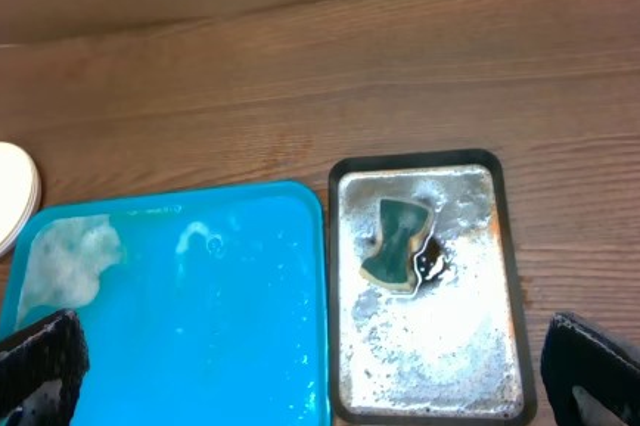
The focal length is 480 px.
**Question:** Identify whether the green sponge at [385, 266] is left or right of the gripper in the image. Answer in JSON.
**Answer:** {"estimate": "right"}

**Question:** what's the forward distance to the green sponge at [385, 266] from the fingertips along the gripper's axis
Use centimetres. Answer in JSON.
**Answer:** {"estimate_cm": 33.4}

